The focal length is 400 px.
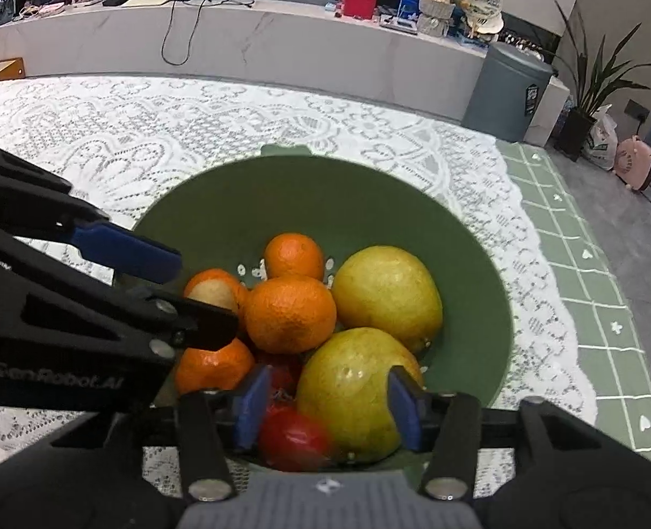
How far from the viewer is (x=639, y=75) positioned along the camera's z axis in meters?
1.359

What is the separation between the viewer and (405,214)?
25.3 cm

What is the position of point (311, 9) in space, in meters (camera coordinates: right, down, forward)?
(-0.056, -1.011, 1.369)

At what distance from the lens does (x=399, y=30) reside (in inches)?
52.54

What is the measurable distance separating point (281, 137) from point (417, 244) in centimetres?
23.9

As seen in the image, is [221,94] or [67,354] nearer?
[67,354]

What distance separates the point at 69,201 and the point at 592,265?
1.488 feet

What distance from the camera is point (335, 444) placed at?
0.171 metres

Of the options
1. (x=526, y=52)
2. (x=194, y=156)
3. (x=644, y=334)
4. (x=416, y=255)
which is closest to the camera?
(x=416, y=255)

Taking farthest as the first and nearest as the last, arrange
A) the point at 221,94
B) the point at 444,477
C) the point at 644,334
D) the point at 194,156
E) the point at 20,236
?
the point at 644,334 > the point at 221,94 > the point at 194,156 > the point at 20,236 > the point at 444,477

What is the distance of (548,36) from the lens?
4.669ft

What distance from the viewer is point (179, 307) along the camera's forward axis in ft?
0.441

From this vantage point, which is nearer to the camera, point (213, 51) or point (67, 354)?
point (67, 354)

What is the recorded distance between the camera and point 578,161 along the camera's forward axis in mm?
1578

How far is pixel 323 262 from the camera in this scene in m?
0.257

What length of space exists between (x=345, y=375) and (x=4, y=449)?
21.1 centimetres

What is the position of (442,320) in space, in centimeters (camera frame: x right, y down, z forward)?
(7.1, 3.4, 23.5)

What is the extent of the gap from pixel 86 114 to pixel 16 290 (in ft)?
1.538

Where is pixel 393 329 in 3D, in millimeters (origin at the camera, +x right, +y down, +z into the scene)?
(37, 35, 217)

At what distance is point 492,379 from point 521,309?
16.4 centimetres

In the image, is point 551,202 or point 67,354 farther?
point 551,202

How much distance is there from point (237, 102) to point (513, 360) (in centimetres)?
42.5

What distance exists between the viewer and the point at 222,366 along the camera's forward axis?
18.6cm
